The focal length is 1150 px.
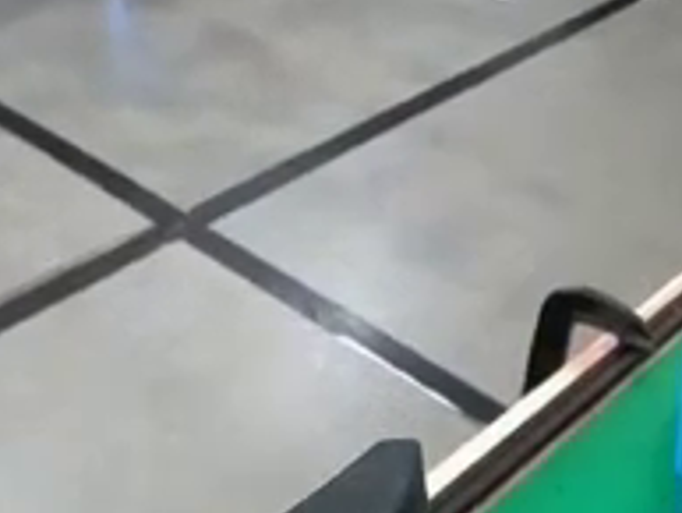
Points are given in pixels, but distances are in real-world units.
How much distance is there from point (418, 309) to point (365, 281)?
140 mm

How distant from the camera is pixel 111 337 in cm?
221.1

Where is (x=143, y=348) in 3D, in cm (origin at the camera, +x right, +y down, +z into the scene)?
(-35.9, 17.3, 218.6)

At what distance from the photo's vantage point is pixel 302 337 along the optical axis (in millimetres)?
2234

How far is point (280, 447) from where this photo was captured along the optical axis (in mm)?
1980

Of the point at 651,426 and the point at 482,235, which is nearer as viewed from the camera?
the point at 651,426

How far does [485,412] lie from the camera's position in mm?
2071

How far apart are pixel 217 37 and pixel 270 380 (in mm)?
1472

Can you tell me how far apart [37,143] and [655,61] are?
176.8 centimetres

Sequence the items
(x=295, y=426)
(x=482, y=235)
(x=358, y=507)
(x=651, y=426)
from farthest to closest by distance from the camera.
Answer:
(x=482, y=235) → (x=295, y=426) → (x=651, y=426) → (x=358, y=507)

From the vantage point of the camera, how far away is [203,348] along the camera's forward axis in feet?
7.20

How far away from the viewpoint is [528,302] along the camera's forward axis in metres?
2.35

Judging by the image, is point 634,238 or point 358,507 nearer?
point 358,507

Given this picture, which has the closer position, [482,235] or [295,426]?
[295,426]

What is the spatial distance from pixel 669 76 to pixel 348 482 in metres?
3.36

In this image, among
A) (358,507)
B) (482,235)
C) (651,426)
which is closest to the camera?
(358,507)

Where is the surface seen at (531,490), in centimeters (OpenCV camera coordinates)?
(14.1, 17.1, 82.1)

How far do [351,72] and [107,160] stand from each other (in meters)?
0.77

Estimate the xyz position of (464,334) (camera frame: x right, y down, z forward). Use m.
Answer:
(0.250, 0.155, 2.253)

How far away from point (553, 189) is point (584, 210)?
0.355 ft

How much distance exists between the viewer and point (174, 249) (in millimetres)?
2451

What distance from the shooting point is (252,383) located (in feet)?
6.93

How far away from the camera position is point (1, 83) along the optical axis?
300.5 cm
